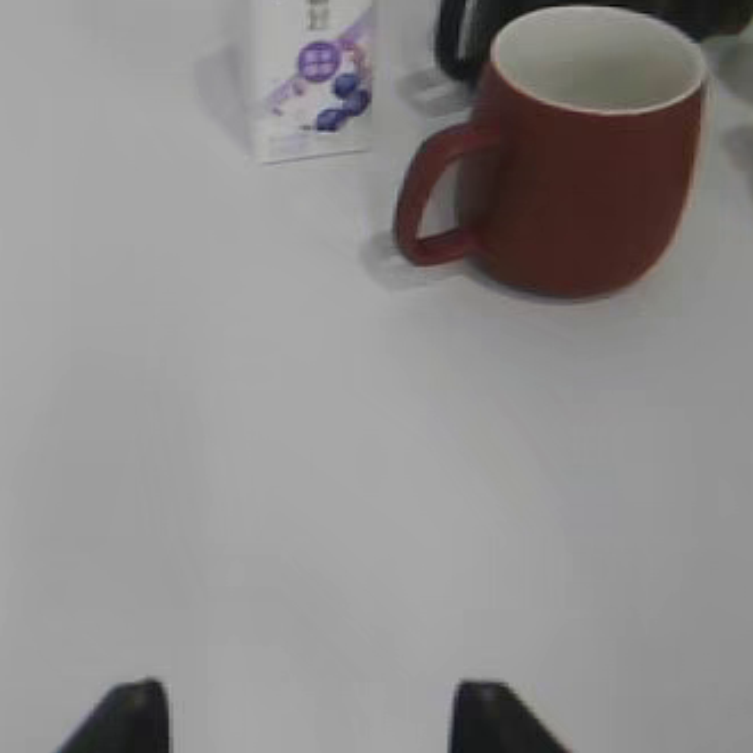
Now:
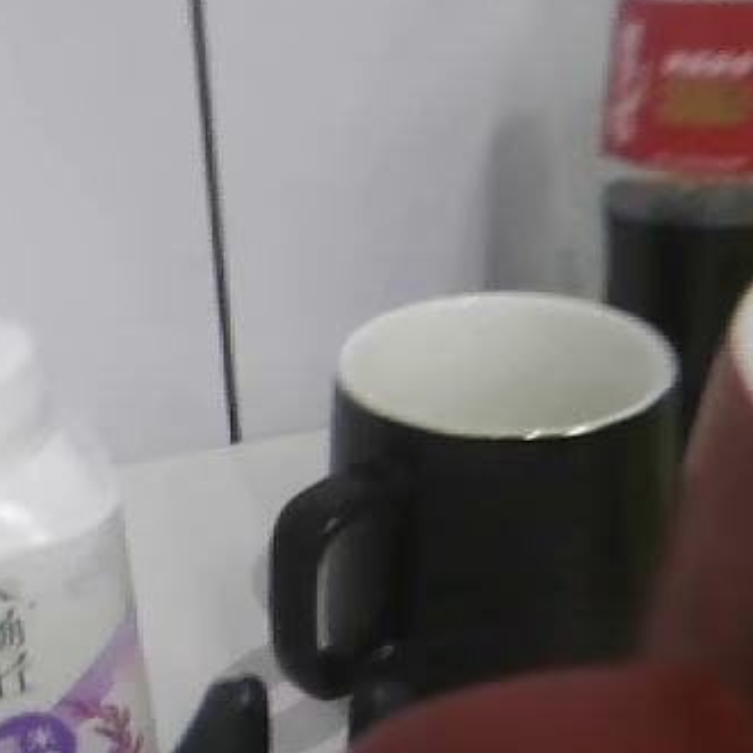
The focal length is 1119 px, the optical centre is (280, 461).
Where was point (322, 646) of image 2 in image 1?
[460, 53]
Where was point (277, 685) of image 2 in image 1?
[430, 88]
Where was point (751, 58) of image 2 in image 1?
out of view
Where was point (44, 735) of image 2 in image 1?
[327, 54]
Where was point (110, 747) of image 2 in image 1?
[354, 69]
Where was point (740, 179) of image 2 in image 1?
out of view
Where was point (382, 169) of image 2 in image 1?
out of view
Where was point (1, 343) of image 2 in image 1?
out of view
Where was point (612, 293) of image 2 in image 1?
out of view
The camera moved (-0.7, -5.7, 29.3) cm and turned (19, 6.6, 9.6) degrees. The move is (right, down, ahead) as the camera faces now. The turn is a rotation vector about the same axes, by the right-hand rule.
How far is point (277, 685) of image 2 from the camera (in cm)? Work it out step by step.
In image 1: (430, 88)
Lens distortion: small
With the camera's turn undone = (430, 88) rotated by (-19, -6.6, -9.6) degrees = (265, 464)
Parallax in y = 464 − 685 = -221 px
Pixels from centre = 464 − 461 = 3 px
Depth = (focal length × move down − pixels from centre × move ahead) ÷ parallax = (1119 × (-5.7) − 3 × 29.3) ÷ (-221) = (-6378.3 − 87.9) ÷ (-221) = -6466.2 ÷ (-221) = 29.3 cm
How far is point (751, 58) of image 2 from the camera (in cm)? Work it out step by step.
In image 1: out of view, so can't triangulate
Depth ≈ 29.2 cm
